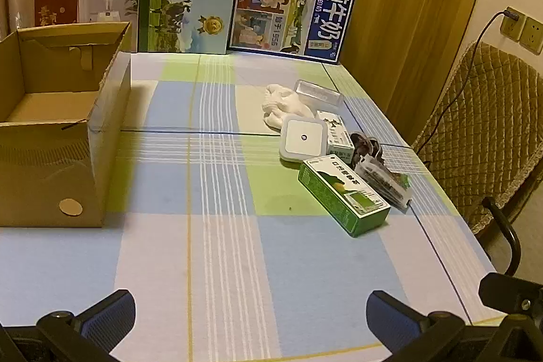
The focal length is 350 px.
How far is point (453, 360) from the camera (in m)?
0.08
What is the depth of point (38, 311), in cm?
26.4
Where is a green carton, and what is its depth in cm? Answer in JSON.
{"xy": [343, 196], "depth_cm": 40.0}
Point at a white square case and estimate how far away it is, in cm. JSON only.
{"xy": [302, 139], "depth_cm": 47.1}
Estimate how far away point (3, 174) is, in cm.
27.2
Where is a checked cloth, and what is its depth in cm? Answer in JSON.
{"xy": [213, 238], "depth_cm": 36.5}
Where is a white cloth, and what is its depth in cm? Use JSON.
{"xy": [284, 103], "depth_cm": 52.8}
